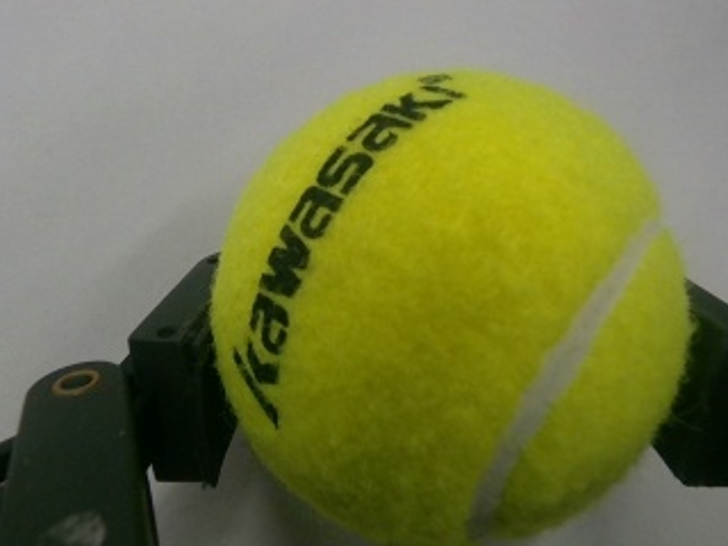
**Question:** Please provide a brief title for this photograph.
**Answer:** Tennis Ball in a Robotic Gripper

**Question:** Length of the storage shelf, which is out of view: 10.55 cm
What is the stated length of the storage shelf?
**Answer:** The stated length of the storage shelf is 10.55 cm.

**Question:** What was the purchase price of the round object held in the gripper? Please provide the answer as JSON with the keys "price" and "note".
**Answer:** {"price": null, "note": "The purchase price cannot be determined from the photo."}

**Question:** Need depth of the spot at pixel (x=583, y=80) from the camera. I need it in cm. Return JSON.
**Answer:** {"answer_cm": 14.3}

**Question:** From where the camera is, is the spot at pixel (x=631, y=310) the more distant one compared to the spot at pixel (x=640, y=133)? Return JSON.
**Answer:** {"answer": false}

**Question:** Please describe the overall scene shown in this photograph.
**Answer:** A bright yellow tennis ball with black lettering and a pale curved seam is positioned between the dark jaws of a gripper. The background is a plain, light grey surface.

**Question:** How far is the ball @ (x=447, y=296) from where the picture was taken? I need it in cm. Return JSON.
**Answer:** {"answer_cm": 3.9}

